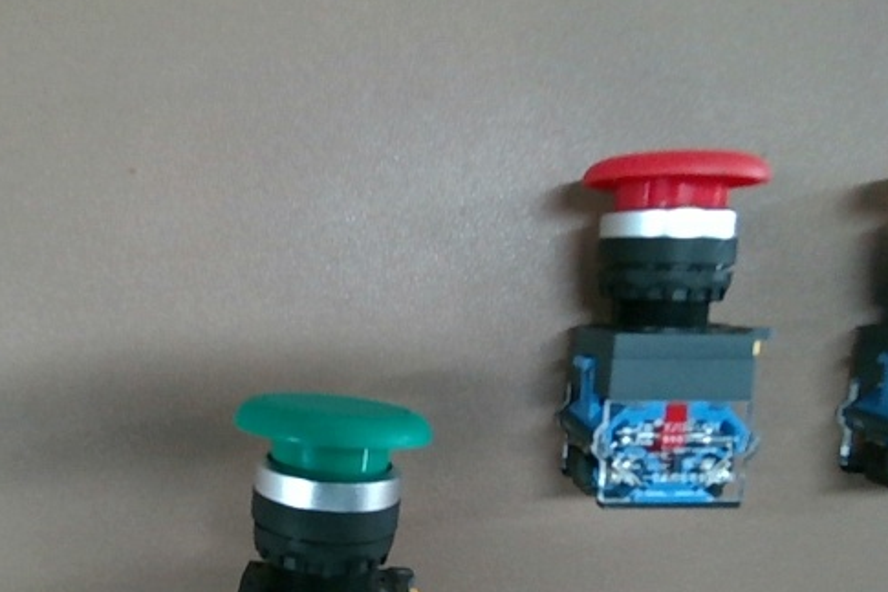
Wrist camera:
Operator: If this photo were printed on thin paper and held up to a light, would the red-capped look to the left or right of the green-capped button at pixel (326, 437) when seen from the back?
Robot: Left
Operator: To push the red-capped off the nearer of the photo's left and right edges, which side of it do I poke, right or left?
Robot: Left
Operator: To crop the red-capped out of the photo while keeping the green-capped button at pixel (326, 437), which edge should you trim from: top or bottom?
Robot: Top
